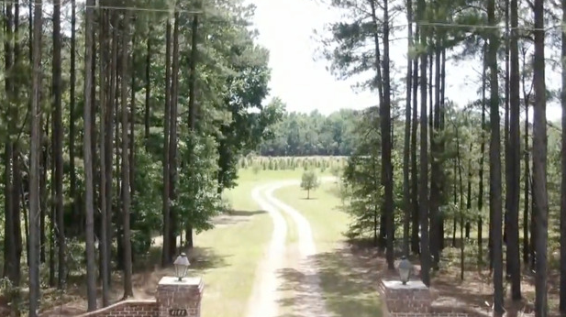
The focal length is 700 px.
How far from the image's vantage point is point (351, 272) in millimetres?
24720

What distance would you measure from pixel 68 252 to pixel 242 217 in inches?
812

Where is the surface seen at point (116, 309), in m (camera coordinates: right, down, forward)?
(-2.72, 2.46, 11.25)

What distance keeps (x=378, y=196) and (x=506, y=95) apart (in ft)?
32.2

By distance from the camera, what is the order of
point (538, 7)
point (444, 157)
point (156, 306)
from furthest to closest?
point (444, 157), point (538, 7), point (156, 306)

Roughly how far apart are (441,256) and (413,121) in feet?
20.3

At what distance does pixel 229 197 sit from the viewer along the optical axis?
2105 inches

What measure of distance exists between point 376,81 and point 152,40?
8168 mm

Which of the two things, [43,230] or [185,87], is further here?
[185,87]

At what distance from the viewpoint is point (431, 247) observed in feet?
86.6

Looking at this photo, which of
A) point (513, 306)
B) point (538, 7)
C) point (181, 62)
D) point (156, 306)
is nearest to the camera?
point (156, 306)

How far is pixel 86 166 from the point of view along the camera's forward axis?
589 inches

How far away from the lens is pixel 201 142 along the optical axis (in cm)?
2771

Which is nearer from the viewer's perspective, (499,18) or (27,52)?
(499,18)

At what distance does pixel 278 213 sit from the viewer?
44.7 meters

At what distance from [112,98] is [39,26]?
14.1 ft

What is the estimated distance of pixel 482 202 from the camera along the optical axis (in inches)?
1122

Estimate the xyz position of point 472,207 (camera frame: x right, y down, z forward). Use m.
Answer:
(7.09, 1.84, 26.08)

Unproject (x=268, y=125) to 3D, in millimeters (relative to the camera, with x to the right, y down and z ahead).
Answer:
(-958, -2176, 45336)

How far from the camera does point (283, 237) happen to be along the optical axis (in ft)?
111

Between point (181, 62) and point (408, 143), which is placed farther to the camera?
point (181, 62)

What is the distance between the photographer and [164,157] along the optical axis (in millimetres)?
23398

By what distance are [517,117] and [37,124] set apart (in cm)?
1079
